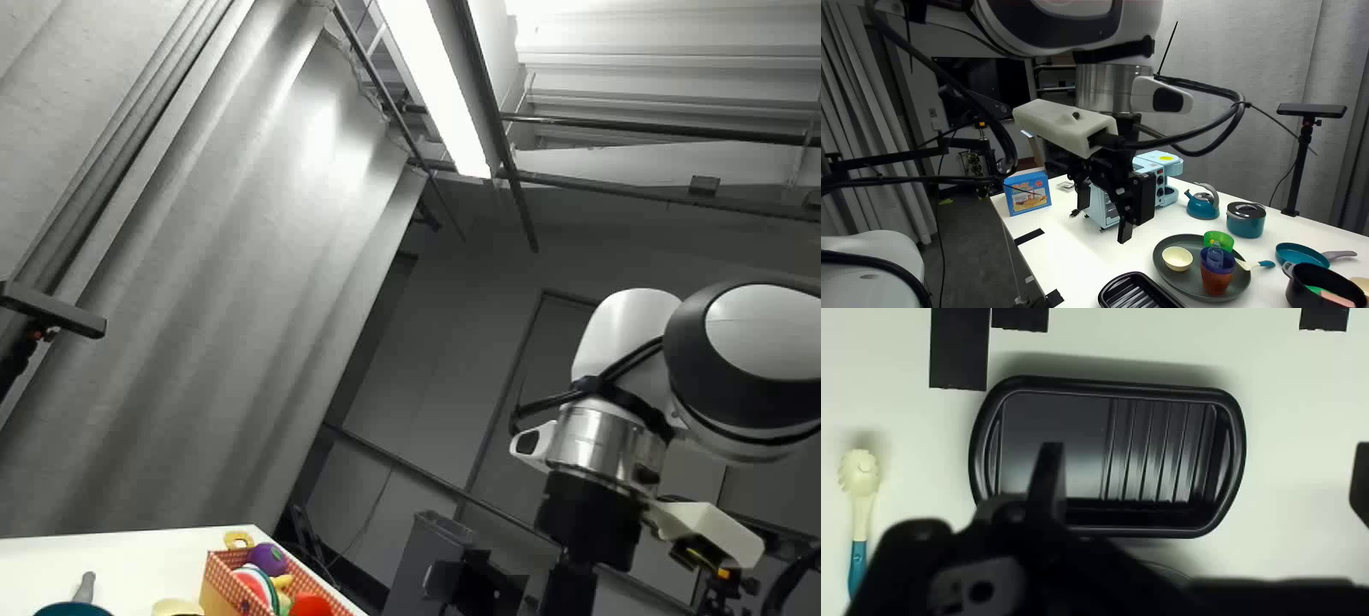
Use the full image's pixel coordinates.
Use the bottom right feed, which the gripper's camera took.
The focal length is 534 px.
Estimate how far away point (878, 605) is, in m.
0.089
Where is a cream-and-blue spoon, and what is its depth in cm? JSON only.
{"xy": [859, 514], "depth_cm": 48.8}
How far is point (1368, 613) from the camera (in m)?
0.088
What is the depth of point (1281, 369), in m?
0.527
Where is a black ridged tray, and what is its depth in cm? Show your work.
Pixel: (1236, 448)
Edge pixels: (968, 449), (1244, 467)
Size in pixels = sqrt((1244 - 968)^2 + (467 - 449)^2) = 277 px
Physical size: about 25.7 cm
Depth = focal length * physical size / size in pixels = 534 * 25.7 / 277 = 49.5 cm
